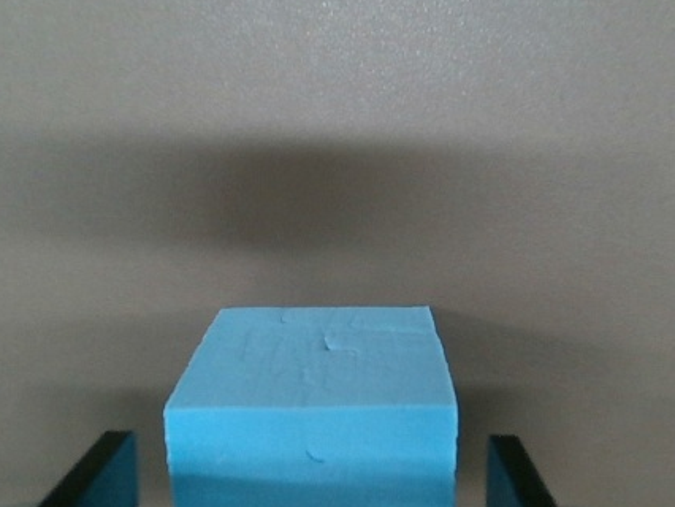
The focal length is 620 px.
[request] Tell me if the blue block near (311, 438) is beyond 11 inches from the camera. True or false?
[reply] False.
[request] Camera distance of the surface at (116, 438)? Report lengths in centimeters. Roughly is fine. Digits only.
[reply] 15
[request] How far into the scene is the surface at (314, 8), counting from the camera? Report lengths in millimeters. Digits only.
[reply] 157
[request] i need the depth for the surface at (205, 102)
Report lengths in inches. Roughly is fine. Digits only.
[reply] 6
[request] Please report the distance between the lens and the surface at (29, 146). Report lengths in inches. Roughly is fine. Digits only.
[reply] 7
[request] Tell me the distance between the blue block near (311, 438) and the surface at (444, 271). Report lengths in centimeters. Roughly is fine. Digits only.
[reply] 7
